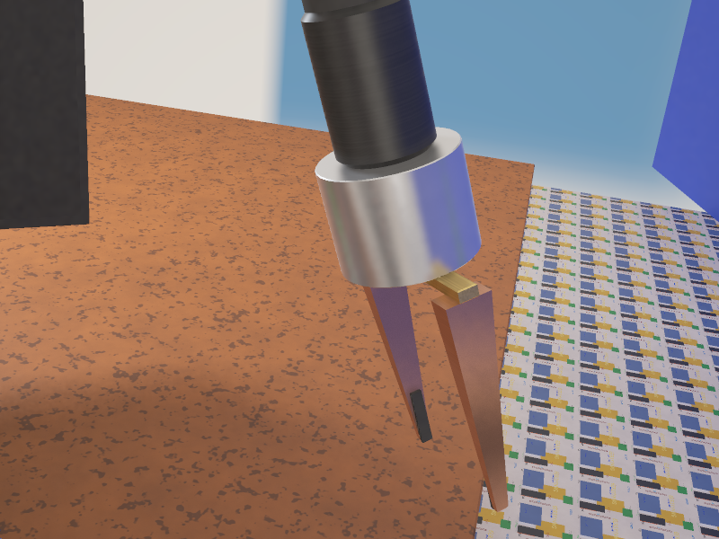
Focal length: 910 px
Guess how far pixel (350,193) is from the lens. Reply in plain English.
In camera coordinates, pixel (350,193) has a depth of 0.37 m.
what is distance between pixel (697,269) and pixel (490,290)
Reply in plain English.
Straight-line distance, pixel (697,269) to pixel (490,290): 3.80 m.
Pick the nearer of pixel (697,269) and pixel (490,290). Reply in plain English.
Looking at pixel (697,269) and pixel (490,290), the camera sits closer to pixel (490,290).
Measure how far pixel (278,352) and pixel (108,127) are from each other. Reply in plain English.
Pixel (108,127) lies at a distance from pixel (278,352) of about 0.95 m.
